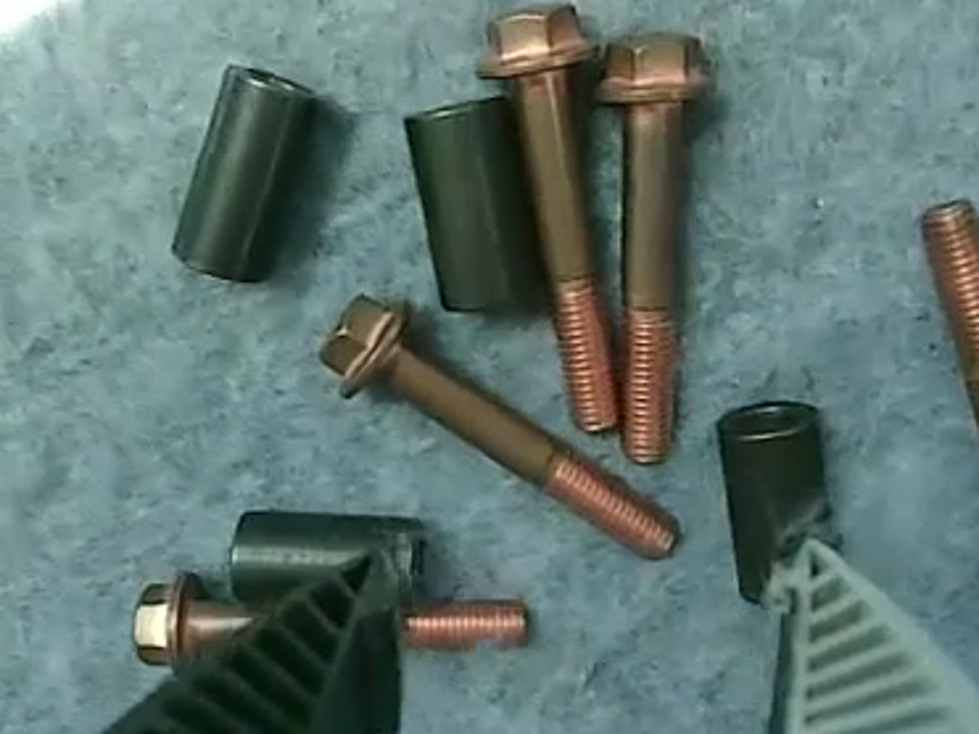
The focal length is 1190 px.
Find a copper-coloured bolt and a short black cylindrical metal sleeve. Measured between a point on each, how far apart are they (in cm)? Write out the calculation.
Copper-coloured bolt: at (365, 347), depth ≈ 20.8 cm
Short black cylindrical metal sleeve: at (252, 154), depth ≈ 20.3 cm
Gap in the image plane ≈ 3.8 cm
Depth gap = 20.8 - 20.3 = 0.5 cm
Straight-line distance = sqrt(gap in the image plane^2 + depth gap^2) = sqrt(3.8^2 + 0.5^2) = 3.8 cm
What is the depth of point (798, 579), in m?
0.118
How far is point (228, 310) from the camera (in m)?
0.225
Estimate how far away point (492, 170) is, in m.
0.202
